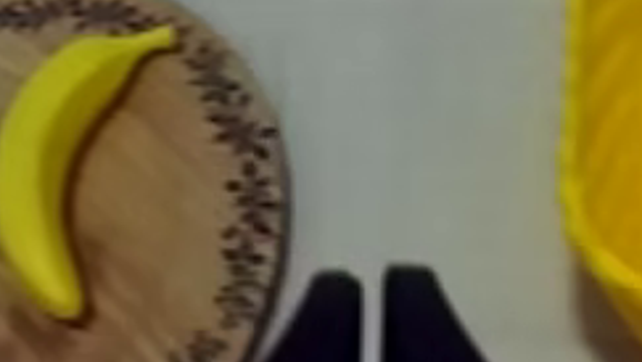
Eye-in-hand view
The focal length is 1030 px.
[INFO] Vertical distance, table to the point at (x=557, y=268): 0.00 meters
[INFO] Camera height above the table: 0.36 meters
